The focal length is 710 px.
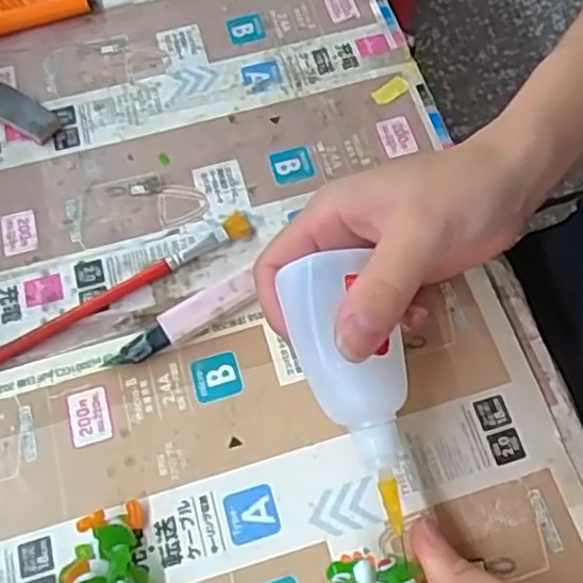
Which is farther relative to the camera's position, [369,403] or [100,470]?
[100,470]

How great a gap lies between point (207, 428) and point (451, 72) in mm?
1151

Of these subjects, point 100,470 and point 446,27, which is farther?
point 446,27

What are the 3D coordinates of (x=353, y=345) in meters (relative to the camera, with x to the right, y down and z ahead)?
(0.021, 0.018, 0.235)

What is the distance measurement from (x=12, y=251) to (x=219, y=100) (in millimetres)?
129

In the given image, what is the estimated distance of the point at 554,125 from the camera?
0.897 feet

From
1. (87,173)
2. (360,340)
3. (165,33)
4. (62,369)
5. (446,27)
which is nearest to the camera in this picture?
(360,340)

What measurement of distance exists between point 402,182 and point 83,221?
16.7cm

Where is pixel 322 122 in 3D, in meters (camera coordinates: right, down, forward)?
(0.016, -0.087, 0.366)

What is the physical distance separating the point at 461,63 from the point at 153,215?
3.628 ft

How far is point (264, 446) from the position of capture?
0.294m

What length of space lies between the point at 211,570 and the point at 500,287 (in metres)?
0.172

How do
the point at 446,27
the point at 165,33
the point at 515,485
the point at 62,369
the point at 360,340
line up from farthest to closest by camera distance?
the point at 446,27
the point at 165,33
the point at 62,369
the point at 515,485
the point at 360,340

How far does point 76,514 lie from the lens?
0.287 meters

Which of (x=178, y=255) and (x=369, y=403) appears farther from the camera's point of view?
(x=178, y=255)

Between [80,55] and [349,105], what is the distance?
150mm

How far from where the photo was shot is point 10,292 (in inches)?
13.09

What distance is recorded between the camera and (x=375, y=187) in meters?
0.263

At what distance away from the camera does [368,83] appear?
37.4 cm

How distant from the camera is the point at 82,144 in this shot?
368 mm

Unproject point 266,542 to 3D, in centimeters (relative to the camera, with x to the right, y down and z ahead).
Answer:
(-1.0, 9.8, 27.8)

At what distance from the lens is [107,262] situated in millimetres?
337

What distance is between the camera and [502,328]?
309 millimetres
